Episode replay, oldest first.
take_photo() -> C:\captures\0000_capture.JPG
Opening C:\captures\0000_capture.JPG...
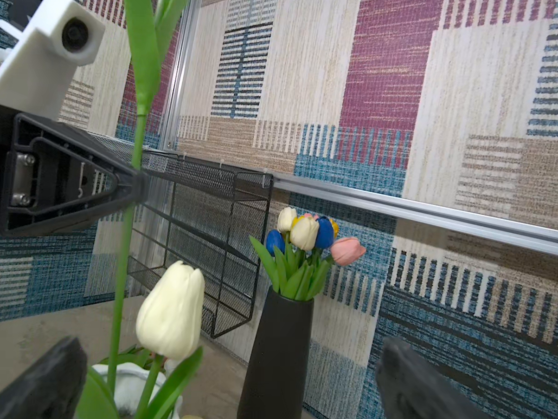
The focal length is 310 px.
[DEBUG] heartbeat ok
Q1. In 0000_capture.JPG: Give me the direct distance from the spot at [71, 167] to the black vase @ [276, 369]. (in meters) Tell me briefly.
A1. ~0.423 m

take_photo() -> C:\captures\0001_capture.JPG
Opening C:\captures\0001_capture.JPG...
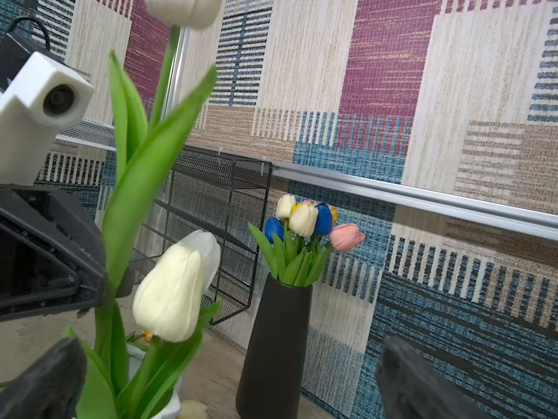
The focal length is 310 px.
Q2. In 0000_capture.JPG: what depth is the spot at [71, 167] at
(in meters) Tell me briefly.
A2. 0.170 m from the camera.

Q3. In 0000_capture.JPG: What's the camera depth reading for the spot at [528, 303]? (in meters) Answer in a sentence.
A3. It's roughly 0.508 m from the lens.

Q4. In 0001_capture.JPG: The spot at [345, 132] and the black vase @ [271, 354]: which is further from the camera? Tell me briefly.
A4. The spot at [345, 132].

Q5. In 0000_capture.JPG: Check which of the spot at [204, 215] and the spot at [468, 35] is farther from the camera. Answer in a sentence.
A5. My answer is the spot at [204, 215].

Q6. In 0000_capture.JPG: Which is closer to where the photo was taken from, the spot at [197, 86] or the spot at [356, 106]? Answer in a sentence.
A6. The spot at [356, 106] is closest.

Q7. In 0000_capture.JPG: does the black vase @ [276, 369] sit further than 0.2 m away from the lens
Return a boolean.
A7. True

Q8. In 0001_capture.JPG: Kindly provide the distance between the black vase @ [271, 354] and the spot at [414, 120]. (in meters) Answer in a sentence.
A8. My estimate is 0.427 m.

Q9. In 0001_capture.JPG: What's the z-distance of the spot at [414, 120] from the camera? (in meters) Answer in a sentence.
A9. The camera is 0.563 m from the spot at [414, 120].

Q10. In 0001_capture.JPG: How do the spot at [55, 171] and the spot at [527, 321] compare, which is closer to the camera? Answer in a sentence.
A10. The spot at [527, 321] is nearer.

